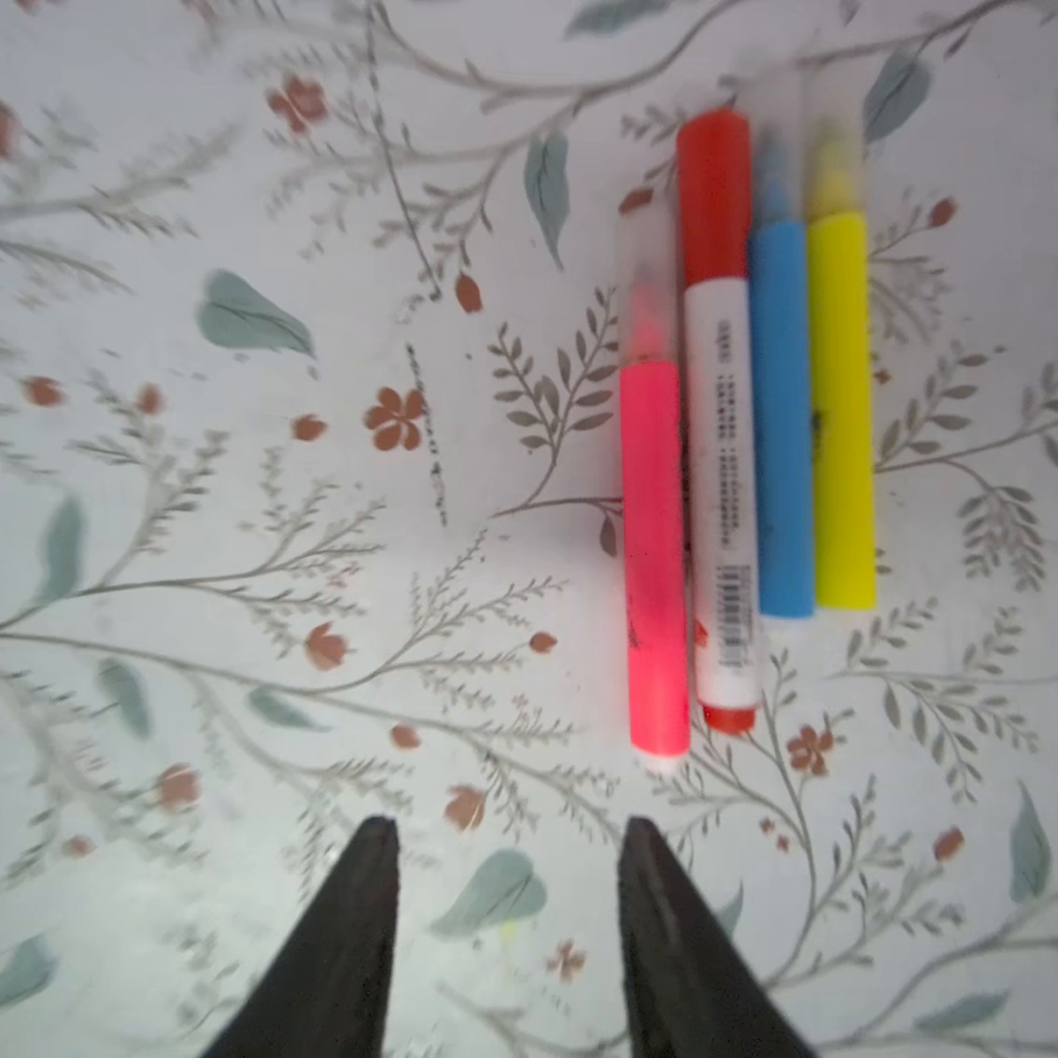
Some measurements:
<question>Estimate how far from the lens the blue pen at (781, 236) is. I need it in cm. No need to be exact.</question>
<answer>15 centimetres</answer>
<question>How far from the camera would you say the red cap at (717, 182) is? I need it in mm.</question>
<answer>146 millimetres</answer>
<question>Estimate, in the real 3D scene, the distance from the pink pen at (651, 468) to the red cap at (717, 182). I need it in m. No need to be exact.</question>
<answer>0.07 metres</answer>
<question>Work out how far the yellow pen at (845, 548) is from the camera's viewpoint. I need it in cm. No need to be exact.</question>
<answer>15 centimetres</answer>
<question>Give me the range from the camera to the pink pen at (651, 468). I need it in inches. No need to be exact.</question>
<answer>6 inches</answer>
